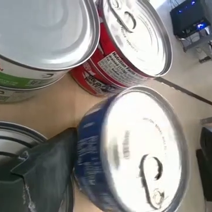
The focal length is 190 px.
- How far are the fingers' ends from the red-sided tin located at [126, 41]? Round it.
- about 8cm
